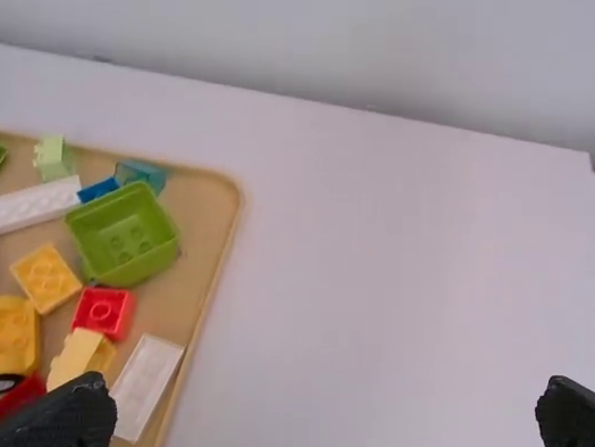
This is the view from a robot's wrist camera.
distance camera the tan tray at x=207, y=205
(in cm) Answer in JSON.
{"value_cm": 39.2}

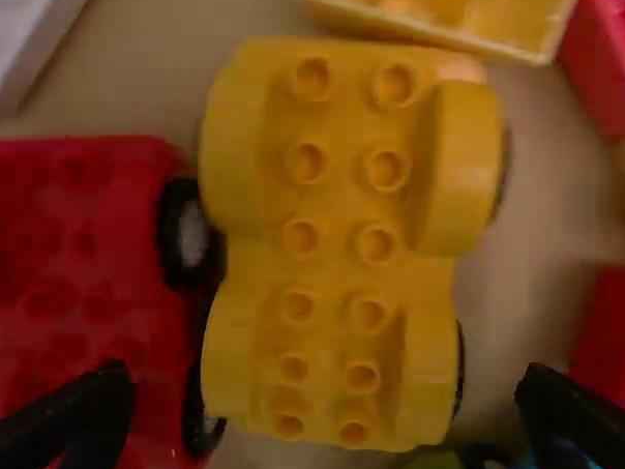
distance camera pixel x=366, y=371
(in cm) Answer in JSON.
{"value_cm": 8.3}

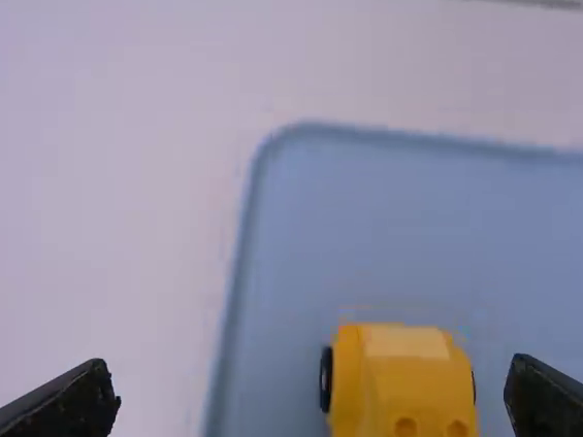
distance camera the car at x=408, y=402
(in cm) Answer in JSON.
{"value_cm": 13.1}

